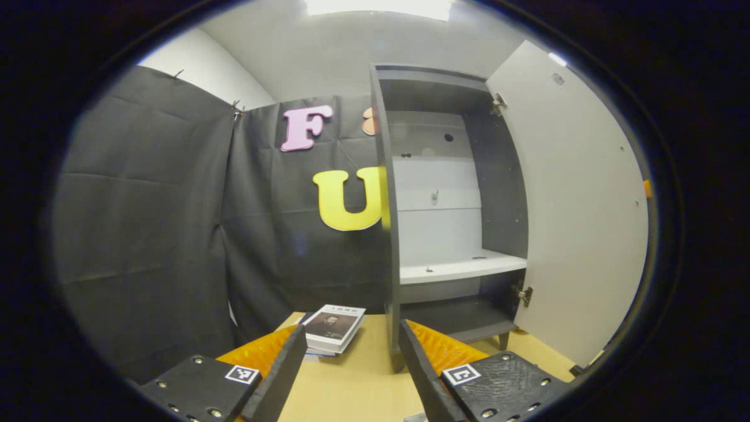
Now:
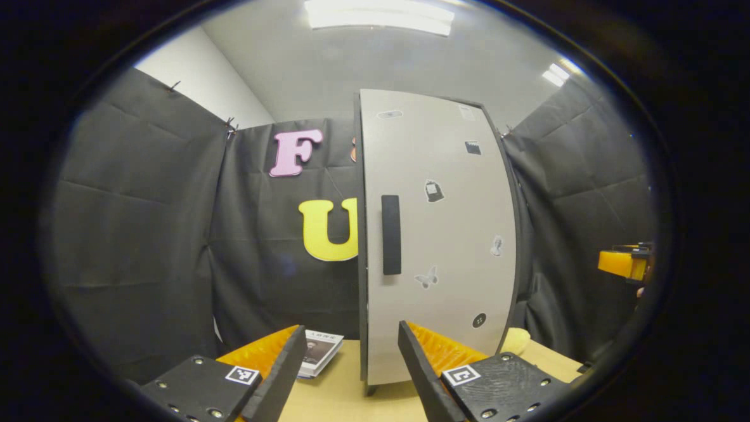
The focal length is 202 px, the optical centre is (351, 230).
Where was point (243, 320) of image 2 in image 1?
[259, 300]
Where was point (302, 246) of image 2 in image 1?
[318, 217]
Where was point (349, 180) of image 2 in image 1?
[362, 151]
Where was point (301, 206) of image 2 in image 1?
[315, 177]
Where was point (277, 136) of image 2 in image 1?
[286, 114]
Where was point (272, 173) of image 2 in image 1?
[283, 148]
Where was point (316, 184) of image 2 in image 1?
[329, 156]
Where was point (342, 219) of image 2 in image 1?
[358, 188]
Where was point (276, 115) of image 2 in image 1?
[277, 97]
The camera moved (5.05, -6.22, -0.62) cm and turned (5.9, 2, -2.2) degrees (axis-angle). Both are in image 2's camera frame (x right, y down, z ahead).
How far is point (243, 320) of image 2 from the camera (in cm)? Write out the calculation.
Same point in image 1: (259, 300)
Lens distortion: too large to triangulate
Depth by eye ≈ 92.1 cm
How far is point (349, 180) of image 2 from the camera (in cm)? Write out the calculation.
Same point in image 1: (362, 151)
Lens distortion: too large to triangulate
Depth by eye ≈ 104.5 cm
